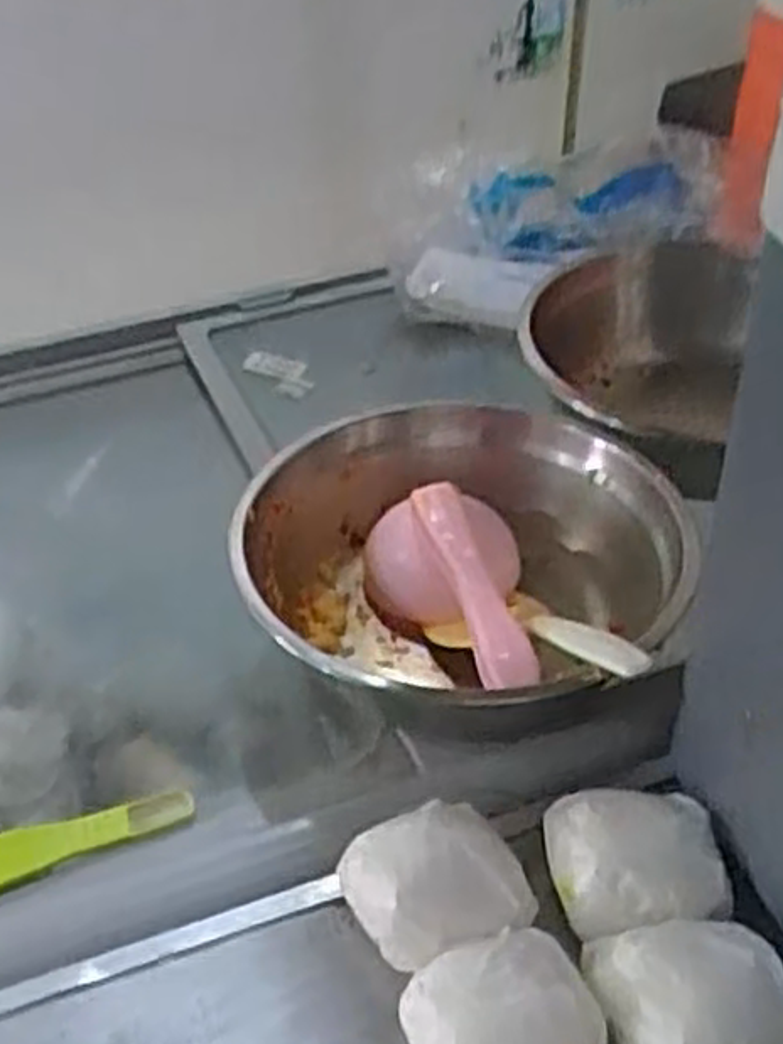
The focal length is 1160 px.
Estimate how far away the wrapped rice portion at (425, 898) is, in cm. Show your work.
Edge pixels: (355, 919), (513, 851)
True size: about 8.1 cm
Size in pixels = sqrt((513 - 355)^2 + (919 - 851)^2) = 172 px
Depth = focal length * true size / size in pixels = 1160 * 8.1 / 172 = 54.6 cm
